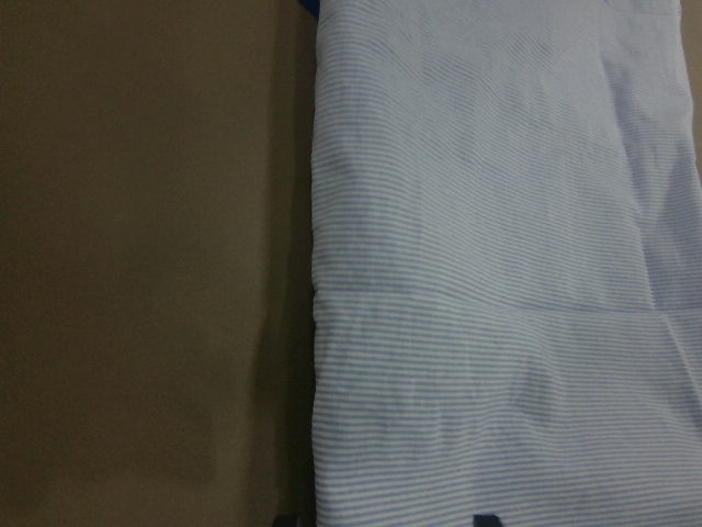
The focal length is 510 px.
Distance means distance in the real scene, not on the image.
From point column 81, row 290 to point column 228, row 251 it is 4.9cm.
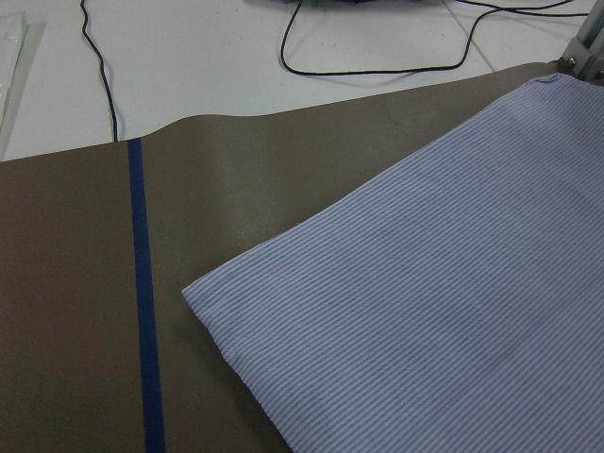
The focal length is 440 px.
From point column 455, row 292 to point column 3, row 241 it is 29.3cm.
